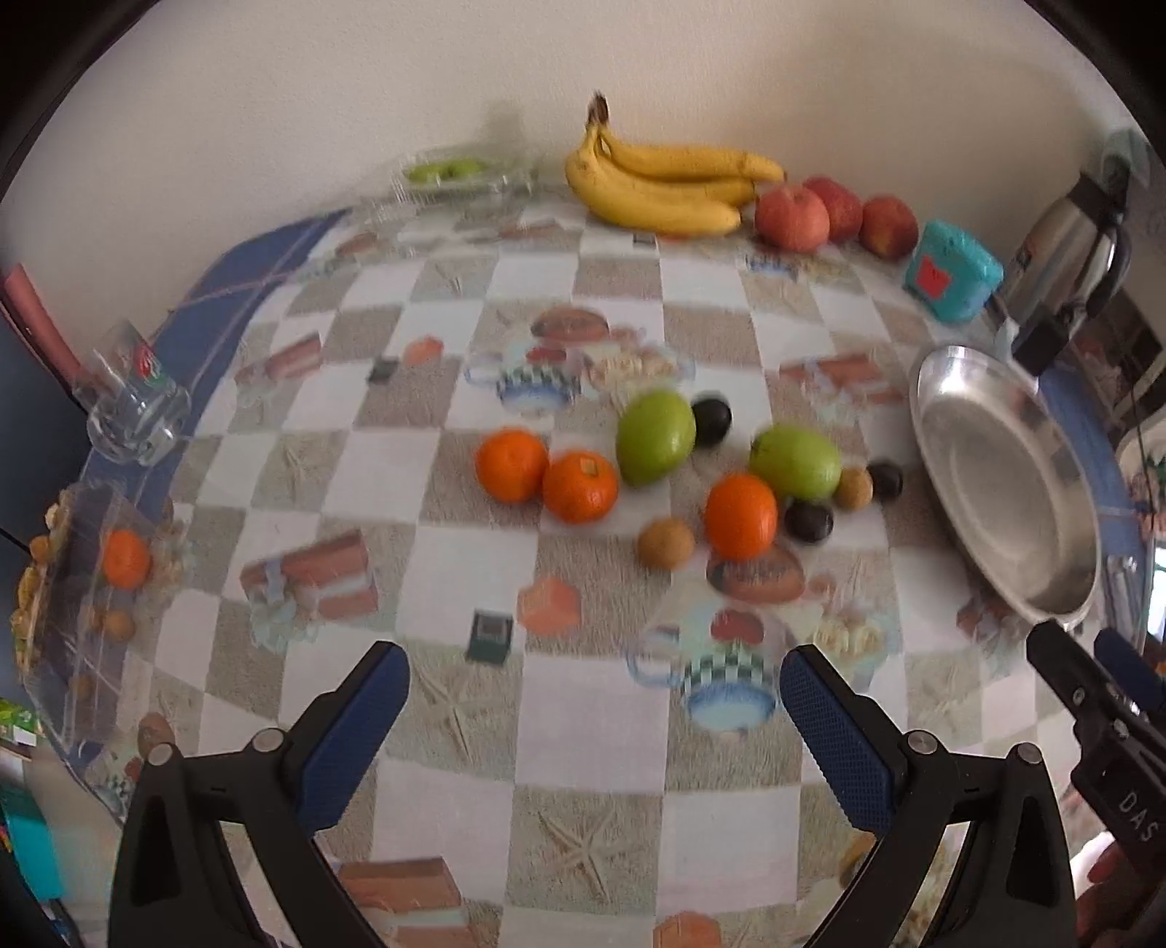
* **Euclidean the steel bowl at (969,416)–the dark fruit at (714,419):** 24.6 cm
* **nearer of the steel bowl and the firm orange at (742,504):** The firm orange
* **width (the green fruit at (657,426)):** 4.2 cm
